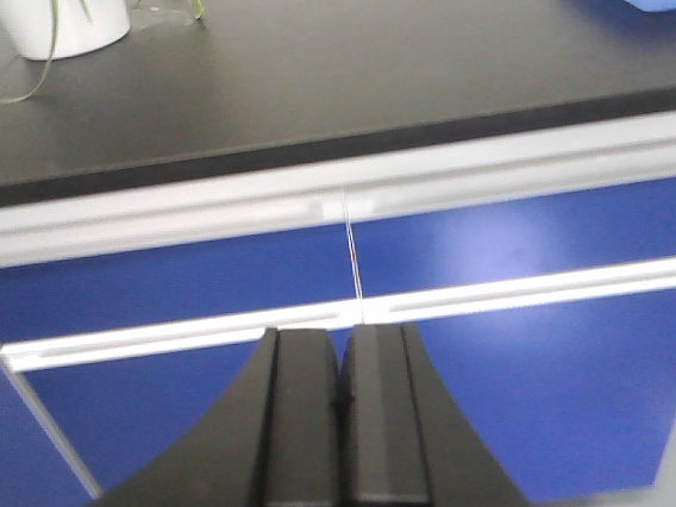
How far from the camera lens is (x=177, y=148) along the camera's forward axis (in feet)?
1.548

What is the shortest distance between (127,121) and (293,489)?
0.493 metres

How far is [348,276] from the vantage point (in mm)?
584

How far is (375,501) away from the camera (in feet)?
0.251

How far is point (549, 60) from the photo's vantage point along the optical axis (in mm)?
509

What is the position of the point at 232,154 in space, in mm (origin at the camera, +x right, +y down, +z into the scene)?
(-84, -79, 463)

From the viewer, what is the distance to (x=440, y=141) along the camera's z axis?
46.9cm

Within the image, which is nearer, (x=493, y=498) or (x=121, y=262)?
(x=493, y=498)

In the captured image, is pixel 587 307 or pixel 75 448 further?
pixel 75 448

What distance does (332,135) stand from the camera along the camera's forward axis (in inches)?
18.07

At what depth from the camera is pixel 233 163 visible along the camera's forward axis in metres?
0.471

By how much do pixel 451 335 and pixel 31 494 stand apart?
548 millimetres

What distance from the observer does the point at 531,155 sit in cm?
49.2

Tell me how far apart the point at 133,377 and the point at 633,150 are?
0.555 m

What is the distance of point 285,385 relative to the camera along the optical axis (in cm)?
10.1

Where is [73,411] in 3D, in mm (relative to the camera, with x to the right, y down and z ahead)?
(-307, 182, 701)

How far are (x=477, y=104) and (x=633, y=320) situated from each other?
0.345 m

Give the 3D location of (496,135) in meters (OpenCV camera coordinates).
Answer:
(0.128, -0.096, 0.470)

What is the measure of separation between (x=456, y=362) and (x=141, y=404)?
369 millimetres

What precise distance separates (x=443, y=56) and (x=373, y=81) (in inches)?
3.06

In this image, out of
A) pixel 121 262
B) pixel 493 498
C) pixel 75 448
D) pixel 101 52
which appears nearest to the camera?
pixel 493 498

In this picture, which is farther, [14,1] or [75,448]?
[75,448]

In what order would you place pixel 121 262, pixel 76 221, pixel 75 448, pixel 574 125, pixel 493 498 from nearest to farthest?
pixel 493 498, pixel 574 125, pixel 76 221, pixel 121 262, pixel 75 448
